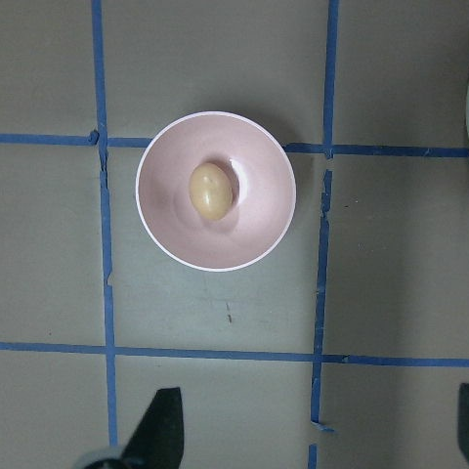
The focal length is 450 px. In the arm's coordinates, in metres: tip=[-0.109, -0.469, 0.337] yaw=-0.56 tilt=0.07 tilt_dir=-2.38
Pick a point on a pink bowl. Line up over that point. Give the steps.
Pink bowl: at (224, 139)
Where the gripper would land: (299, 233)
Gap right in the picture ~ -0.075 m
Gap up in the picture ~ 0.101 m
Picture right, in the arm's axes = (cos(yaw), sin(yaw)) = (cos(-0.56), sin(-0.56)) = (0.847, -0.531)
Picture up, in the arm's axes = (-sin(yaw), cos(yaw)) = (0.531, 0.847)
Move = gap right * picture right + gap up * picture up = -0.075 * (0.847, -0.531) + 0.101 * (0.531, 0.847) = (-0.010, 0.125) m
New position = tip + move = (-0.109, -0.469) + (-0.010, 0.125) = (-0.119, -0.344) m
Length of the move = sqrt((-0.010)**2 + 0.125**2) = 0.125 m
Already lined up (within 0.02 m)? 0.125 >= 0.02, so no
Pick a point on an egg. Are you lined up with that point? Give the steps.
Egg: at (208, 185)
Where the gripper would land: (299, 233)
Gap right in the picture ~ -0.089 m
Gap up in the picture ~ 0.057 m
Picture right, in the arm's axes = (cos(yaw), sin(yaw)) = (cos(-0.56), sin(-0.56)) = (0.847, -0.531)
Picture up, in the arm's axes = (-sin(yaw), cos(yaw)) = (0.531, 0.847)
Move = gap right * picture right + gap up * picture up = -0.089 * (0.847, -0.531) + 0.057 * (0.531, 0.847) = (-0.045, 0.096) m
New position = tip + move = (-0.109, -0.469) + (-0.045, 0.096) = (-0.154, -0.373) m
Length of the move = sqrt((-0.045)**2 + 0.096**2) = 0.106 m
Lined up (within 0.02 m)? 0.106 >= 0.02, so no
